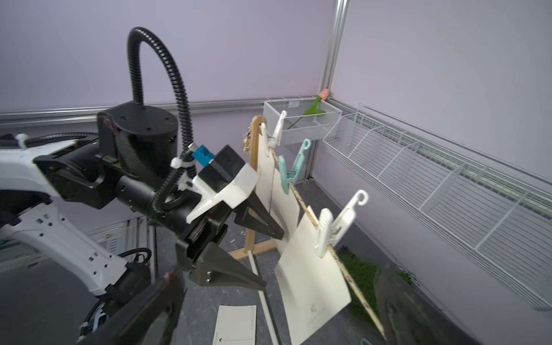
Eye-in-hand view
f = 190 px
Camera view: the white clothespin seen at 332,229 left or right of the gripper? Right
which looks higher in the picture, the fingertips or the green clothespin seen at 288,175 The green clothespin seen at 288,175
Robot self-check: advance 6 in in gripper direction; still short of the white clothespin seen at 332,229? No
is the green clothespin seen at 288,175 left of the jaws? No
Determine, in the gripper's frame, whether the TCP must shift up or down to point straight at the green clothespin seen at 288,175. Down
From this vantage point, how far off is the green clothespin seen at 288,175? About 10.5 in
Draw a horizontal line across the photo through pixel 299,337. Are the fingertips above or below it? Above
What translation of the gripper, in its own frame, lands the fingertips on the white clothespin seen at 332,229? Right: 2.0 in / down: 1.8 in / forward: 3.2 in
